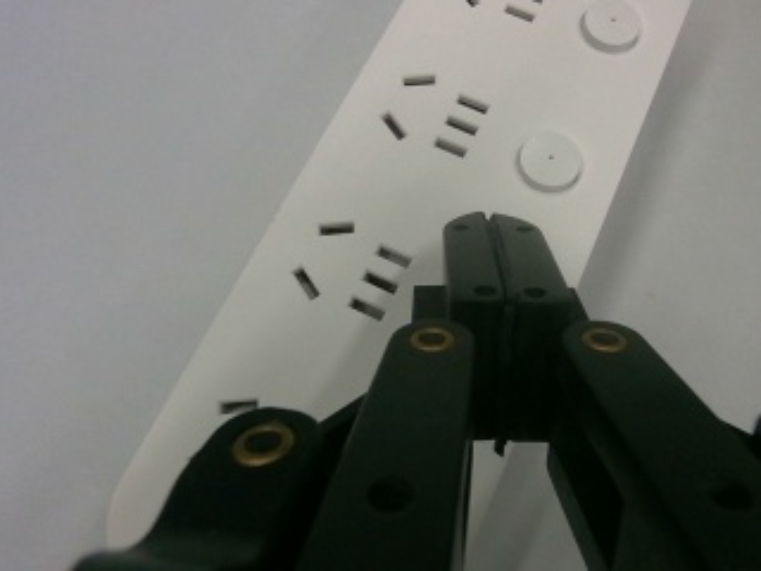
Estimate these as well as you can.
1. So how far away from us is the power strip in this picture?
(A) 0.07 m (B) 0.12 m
(B)
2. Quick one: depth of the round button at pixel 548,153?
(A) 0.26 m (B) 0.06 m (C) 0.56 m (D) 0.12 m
(D)
